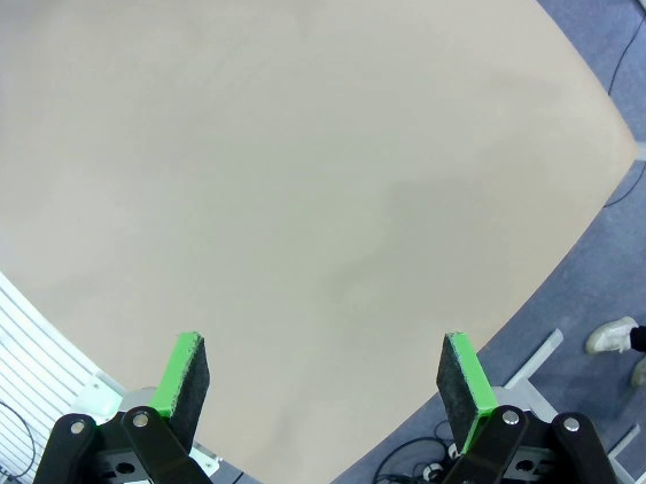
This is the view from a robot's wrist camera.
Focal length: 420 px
Estimate depth: pixel (280, 48). Measure in mm. 345 mm
I want to know how far pixel (348, 435) is from the camera. Measure in mm. 434 mm
Measure how far pixel (348, 435) and pixel (241, 244) are from each other. Measure in mm. 244 mm
Pick the farther one: pixel (641, 309) or pixel (327, 147). Pixel (641, 309)
Camera distance of pixel (352, 344) (mm)? 410 mm
